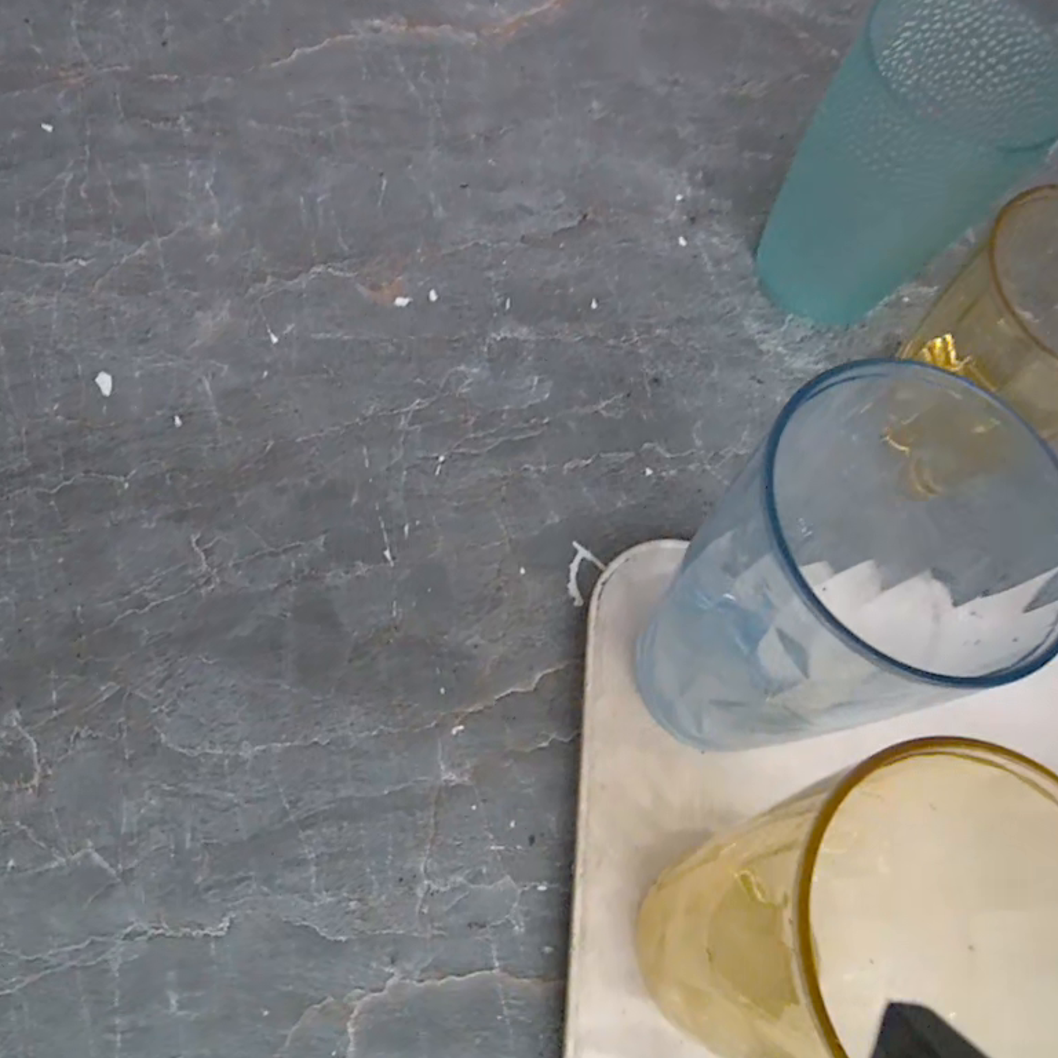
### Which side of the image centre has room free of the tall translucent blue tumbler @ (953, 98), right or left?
Left

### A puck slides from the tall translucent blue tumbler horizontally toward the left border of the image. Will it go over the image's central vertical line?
Yes

